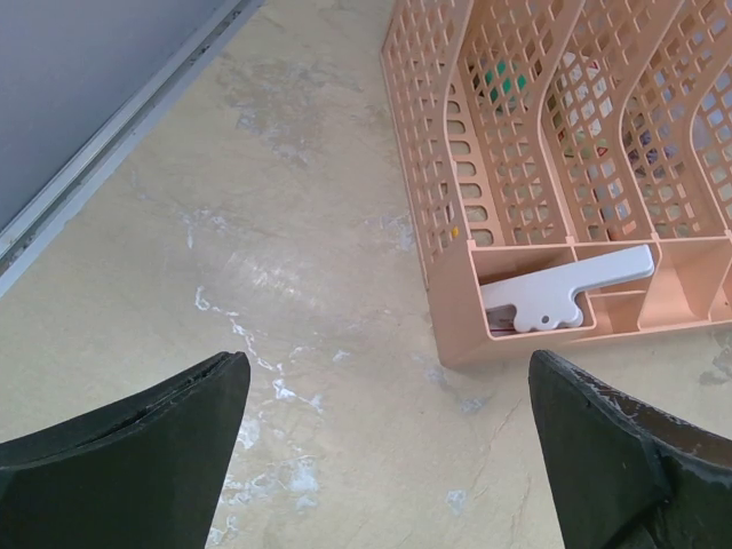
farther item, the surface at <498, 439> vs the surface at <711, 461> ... The surface at <498, 439>.
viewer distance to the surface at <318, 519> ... 325 mm.
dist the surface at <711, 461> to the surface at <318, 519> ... 305 mm.
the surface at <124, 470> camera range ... 87 mm.
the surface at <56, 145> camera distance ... 394 mm.
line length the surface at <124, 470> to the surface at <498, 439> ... 329 mm.
